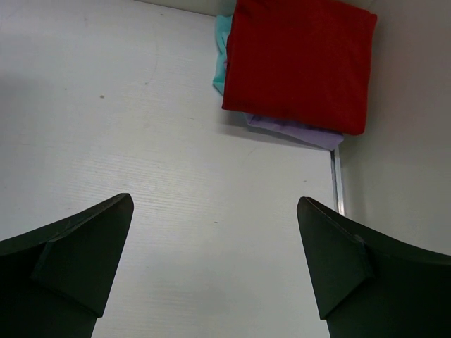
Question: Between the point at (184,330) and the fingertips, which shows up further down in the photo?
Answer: In the photo, the point at (184,330) appears further down.

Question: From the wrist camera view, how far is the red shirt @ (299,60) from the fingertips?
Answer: It measures 35.4 cm.

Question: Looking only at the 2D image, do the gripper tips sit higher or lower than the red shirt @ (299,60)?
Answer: The gripper tips are lower in the 2D image.

